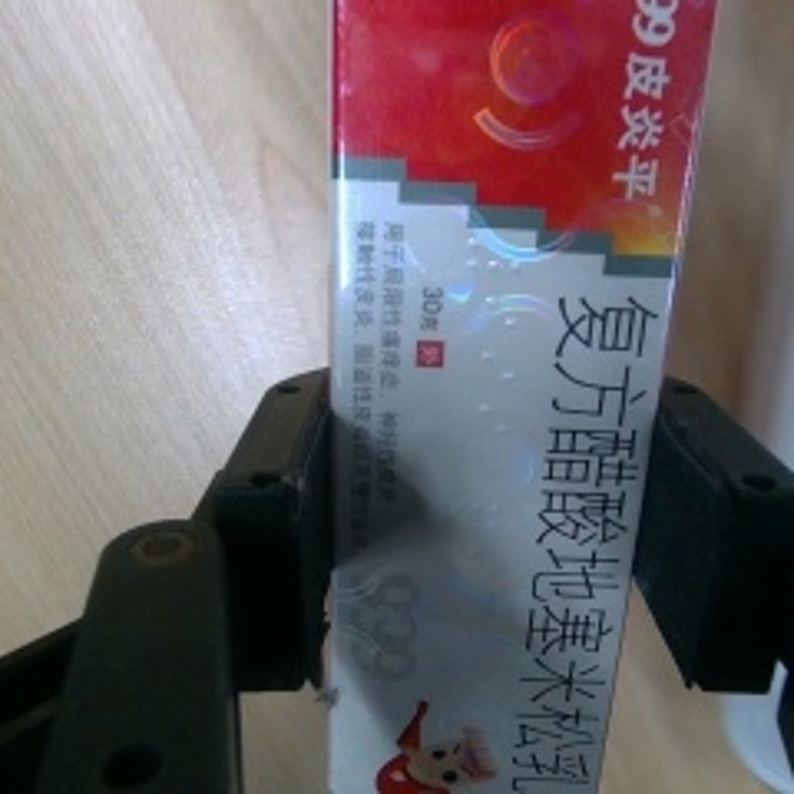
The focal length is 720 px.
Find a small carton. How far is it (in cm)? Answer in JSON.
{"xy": [517, 107], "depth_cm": 7.8}
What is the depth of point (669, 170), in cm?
7.9
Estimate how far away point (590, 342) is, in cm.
8.5
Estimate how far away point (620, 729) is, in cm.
18.6
